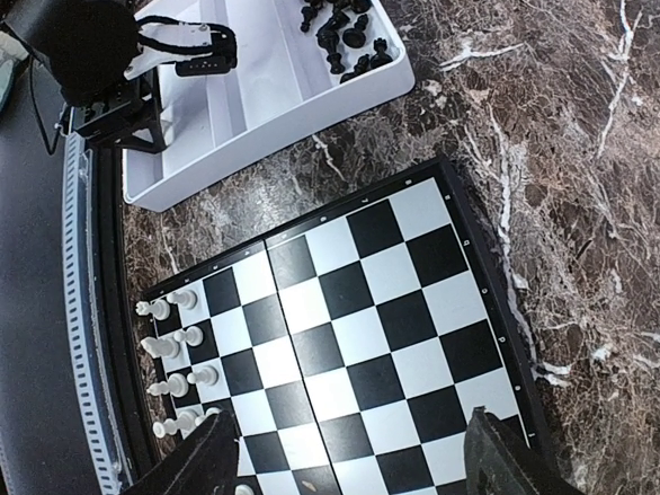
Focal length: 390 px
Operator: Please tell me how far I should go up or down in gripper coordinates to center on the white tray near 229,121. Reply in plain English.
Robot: The gripper's vertical error to the white tray near 229,121, expressed in its own frame, is 0.045 m up.
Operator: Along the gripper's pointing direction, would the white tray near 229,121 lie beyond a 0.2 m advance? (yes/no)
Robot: yes
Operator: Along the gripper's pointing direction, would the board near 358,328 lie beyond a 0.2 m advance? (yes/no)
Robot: no
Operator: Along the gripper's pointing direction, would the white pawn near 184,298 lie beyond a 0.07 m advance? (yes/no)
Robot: yes
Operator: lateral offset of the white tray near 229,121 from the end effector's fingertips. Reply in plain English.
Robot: For the fingers to line up with the white tray near 229,121, the hand should shift 0.107 m left.
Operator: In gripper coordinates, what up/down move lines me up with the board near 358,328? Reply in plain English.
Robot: The gripper's vertical error to the board near 358,328, expressed in its own frame, is 0.069 m down.
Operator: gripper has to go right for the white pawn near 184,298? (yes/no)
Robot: no
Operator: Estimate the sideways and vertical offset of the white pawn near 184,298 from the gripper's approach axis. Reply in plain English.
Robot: In the gripper frame, pointing the fingers straight at the white pawn near 184,298 calls for a shift of 0.131 m left and 0.075 m down.
